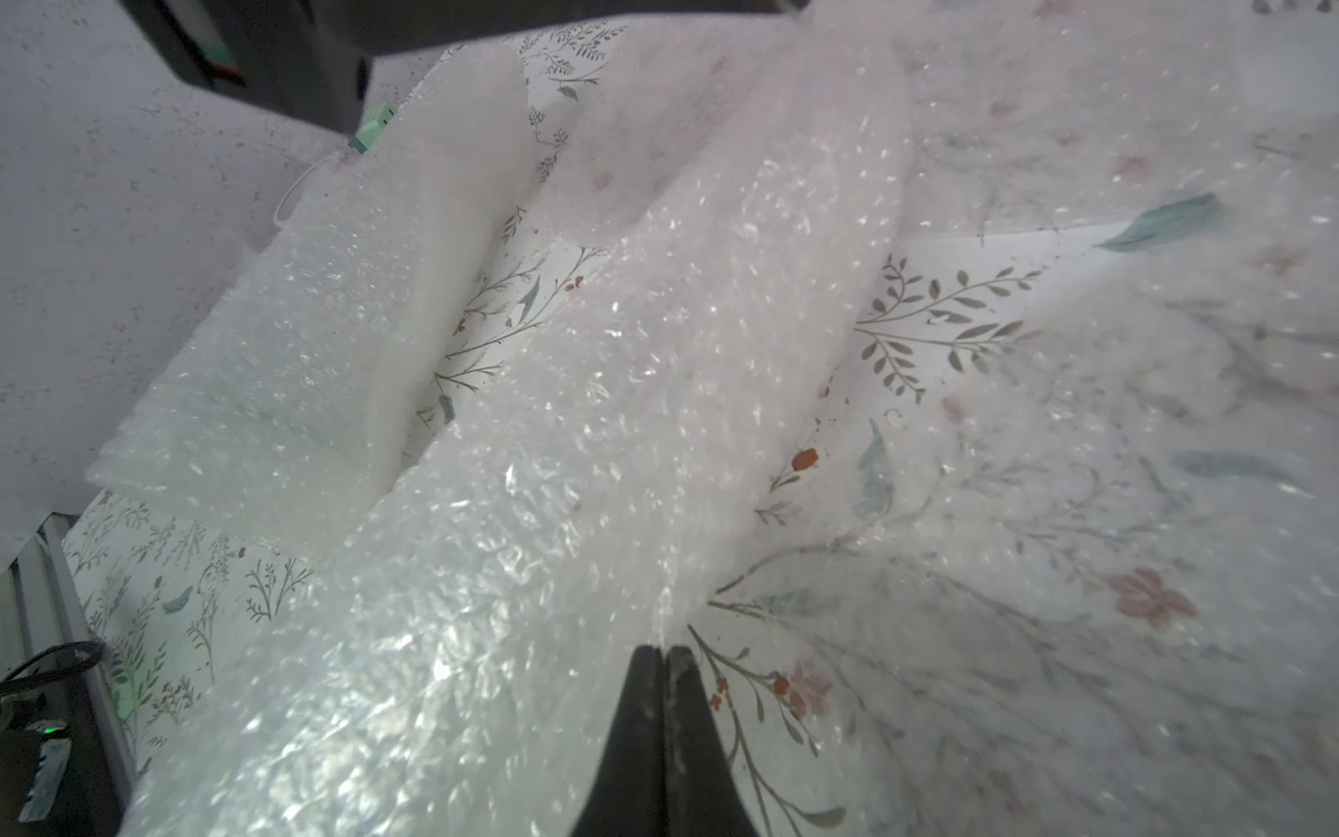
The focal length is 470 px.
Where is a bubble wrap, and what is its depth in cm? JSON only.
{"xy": [258, 443], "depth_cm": 19.0}
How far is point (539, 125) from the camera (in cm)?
37.7
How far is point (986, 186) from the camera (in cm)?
18.6
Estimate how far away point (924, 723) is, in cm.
12.4
